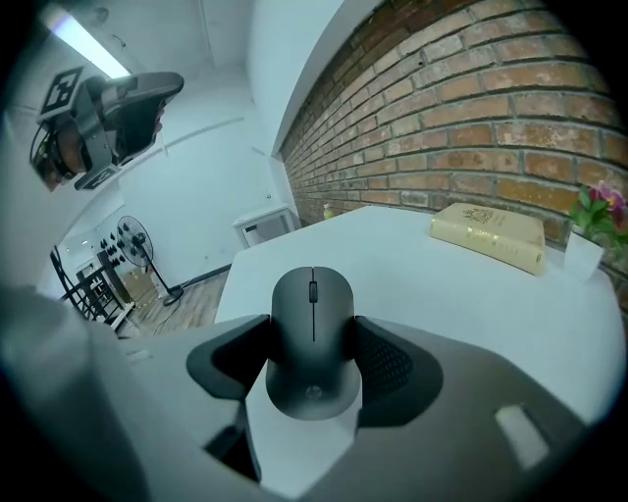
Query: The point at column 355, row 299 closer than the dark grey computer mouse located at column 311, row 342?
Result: No.
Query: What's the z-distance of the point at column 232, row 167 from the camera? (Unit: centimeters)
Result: ~177.3 cm.
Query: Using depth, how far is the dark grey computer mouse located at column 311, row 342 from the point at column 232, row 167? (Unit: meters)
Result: ~2.339 m.
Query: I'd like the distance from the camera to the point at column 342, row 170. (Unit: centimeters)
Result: ~74.3 cm.
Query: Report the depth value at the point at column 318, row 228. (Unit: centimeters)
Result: ~51.8 cm.
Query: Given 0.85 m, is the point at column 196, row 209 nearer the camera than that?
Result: No.
